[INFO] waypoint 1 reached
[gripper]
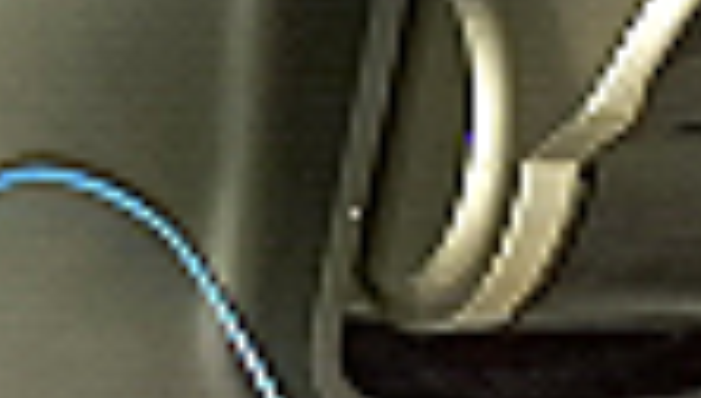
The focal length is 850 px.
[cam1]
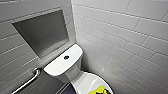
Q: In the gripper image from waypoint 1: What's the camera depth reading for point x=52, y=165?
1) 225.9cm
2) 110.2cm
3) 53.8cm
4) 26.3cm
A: 4) 26.3cm
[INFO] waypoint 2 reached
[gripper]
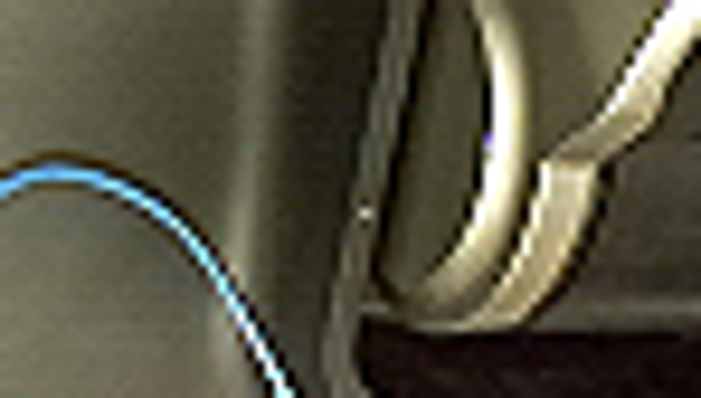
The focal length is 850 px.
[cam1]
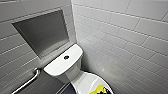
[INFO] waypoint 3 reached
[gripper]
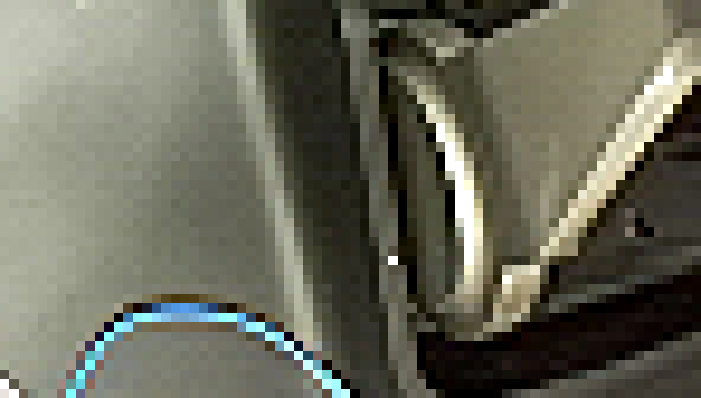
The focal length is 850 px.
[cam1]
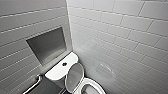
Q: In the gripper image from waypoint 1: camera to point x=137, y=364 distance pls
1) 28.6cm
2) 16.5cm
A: 1) 28.6cm
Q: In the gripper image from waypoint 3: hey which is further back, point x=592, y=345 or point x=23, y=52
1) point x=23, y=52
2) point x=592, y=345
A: 2) point x=592, y=345
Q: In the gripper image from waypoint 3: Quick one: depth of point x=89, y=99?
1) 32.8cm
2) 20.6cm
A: 1) 32.8cm
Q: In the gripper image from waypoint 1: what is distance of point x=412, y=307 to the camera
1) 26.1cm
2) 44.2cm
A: 1) 26.1cm
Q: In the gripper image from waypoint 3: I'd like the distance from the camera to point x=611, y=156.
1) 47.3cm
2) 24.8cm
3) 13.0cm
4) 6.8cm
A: 2) 24.8cm
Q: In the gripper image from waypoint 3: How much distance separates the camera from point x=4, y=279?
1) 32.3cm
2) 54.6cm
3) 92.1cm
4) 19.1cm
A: 1) 32.3cm
